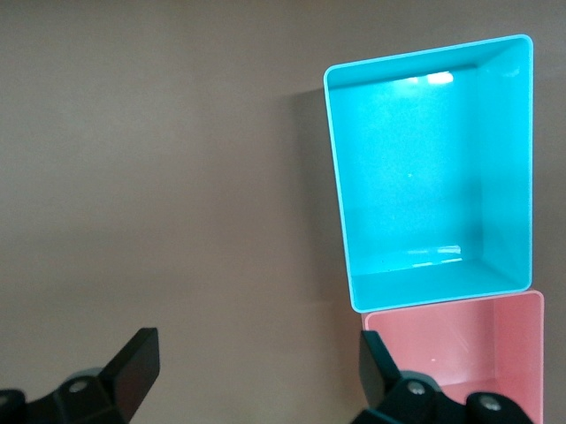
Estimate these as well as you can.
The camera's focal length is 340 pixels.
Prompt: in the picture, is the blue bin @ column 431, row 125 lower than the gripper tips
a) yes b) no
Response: b

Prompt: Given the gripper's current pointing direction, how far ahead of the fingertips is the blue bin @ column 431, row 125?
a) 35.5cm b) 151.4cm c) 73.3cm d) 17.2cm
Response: a

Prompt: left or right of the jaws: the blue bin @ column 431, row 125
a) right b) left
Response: a

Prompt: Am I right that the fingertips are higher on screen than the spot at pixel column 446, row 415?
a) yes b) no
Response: a

